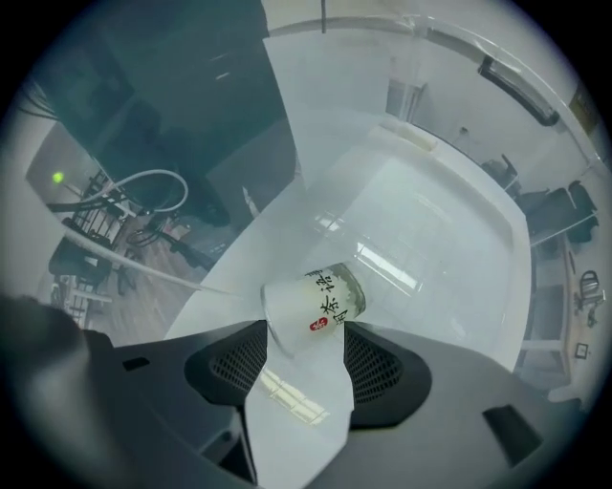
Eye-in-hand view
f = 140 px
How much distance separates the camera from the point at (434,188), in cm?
23.1 centimetres.
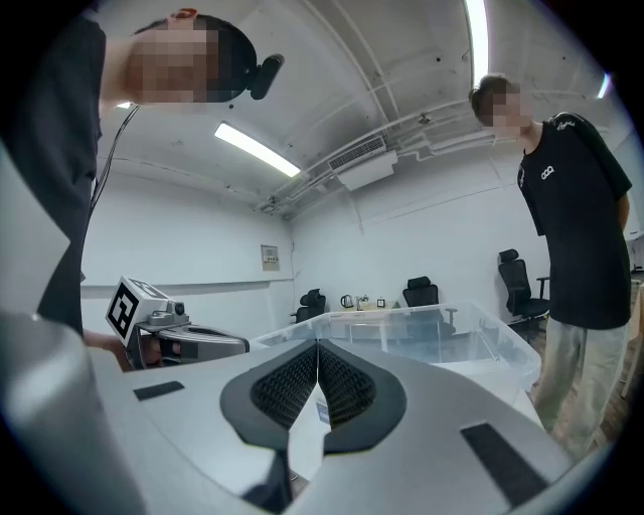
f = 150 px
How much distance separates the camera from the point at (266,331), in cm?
263.9 centimetres.
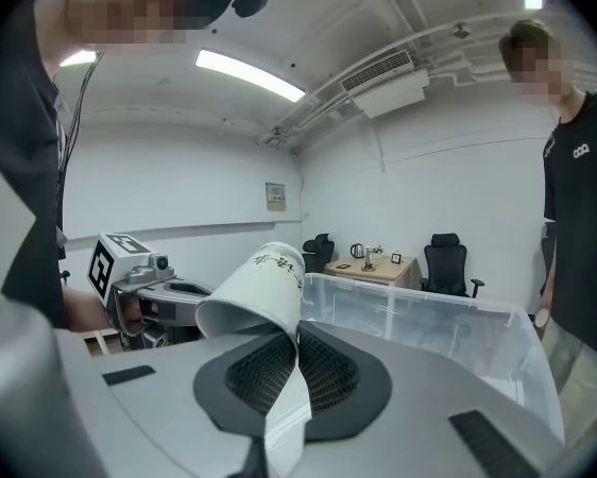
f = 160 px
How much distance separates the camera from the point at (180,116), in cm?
164.3 centimetres.
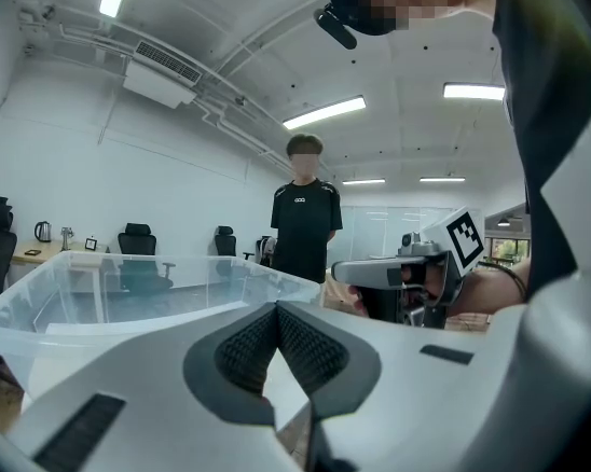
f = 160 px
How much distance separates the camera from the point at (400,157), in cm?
403.9 centimetres.
